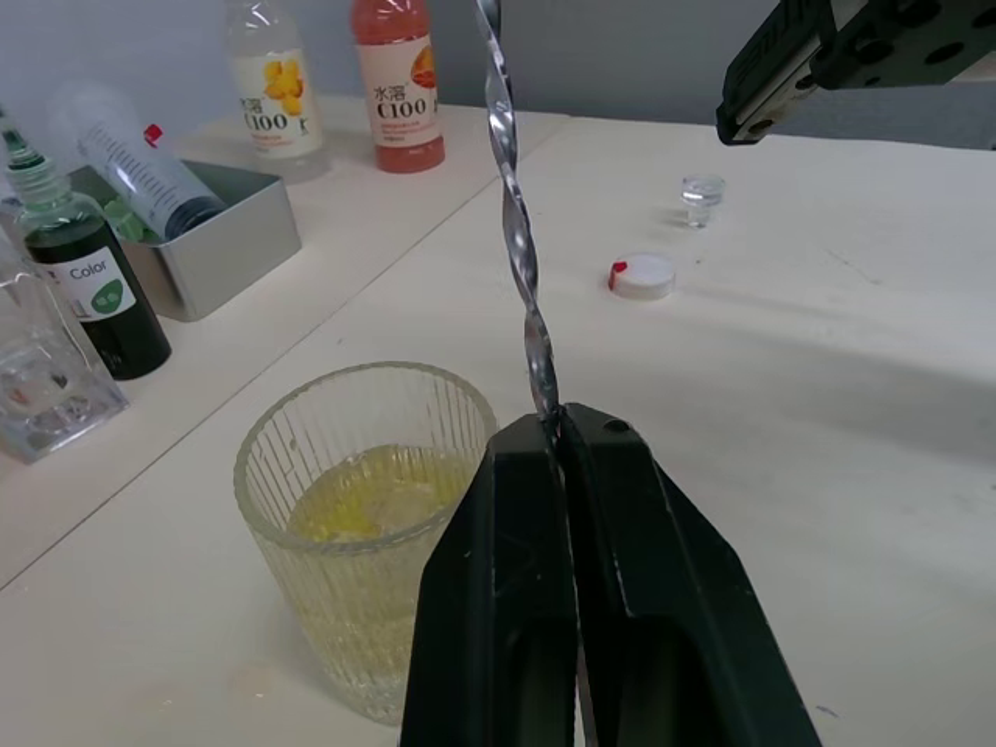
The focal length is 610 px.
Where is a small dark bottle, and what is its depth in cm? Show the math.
Position in the image: (70, 240)
Endpoints: (40, 266), (106, 222)
Apparent span = √((106 - 40)² + (266 - 222)²) = 79 px
Actual span ≈ 3.7 cm
Depth = focal length · actual span / apparent span = 610 · 3.7 / 79 = 28.6 cm
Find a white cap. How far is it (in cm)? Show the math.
Position in the image: (638, 276)
Endpoints: (609, 277), (674, 277)
Apparent span = 674 - 609 = 65 px
Actual span ≈ 3.9 cm
Depth = focal length · actual span / apparent span = 610 · 3.9 / 65 = 36.6 cm
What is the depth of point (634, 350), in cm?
32.9
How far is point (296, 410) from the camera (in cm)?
17.8
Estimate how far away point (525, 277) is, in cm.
10.7
